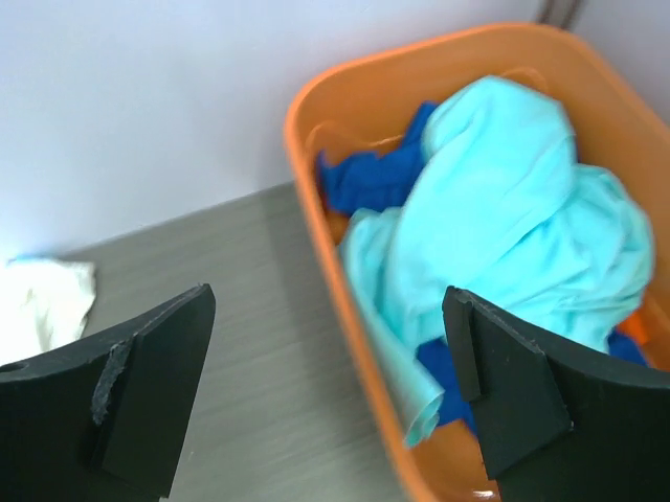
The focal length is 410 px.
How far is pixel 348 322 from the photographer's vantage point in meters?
0.251

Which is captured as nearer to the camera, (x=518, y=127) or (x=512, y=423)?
(x=512, y=423)

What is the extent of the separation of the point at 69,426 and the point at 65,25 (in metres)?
0.312

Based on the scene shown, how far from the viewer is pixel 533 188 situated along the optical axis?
1.121ft

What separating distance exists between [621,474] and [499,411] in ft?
0.138

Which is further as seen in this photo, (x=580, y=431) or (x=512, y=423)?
(x=512, y=423)

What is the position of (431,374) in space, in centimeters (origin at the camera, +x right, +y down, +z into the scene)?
(8.0, 10.5, 34.5)

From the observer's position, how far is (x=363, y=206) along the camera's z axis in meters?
0.411

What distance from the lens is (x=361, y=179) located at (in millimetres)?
412

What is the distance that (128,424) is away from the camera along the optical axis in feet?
0.295

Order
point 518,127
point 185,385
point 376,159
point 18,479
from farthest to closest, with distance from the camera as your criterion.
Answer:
point 376,159 → point 518,127 → point 185,385 → point 18,479

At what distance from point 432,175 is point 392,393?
19.2 cm

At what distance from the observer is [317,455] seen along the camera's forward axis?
368 millimetres

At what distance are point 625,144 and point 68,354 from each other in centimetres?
40.8

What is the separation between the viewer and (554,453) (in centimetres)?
7.9

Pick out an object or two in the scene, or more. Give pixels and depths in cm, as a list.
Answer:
- royal blue garment (366, 178): 41.2 cm

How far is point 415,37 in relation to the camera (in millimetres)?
380

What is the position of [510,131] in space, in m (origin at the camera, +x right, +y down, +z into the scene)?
(0.159, -0.109, 0.372)
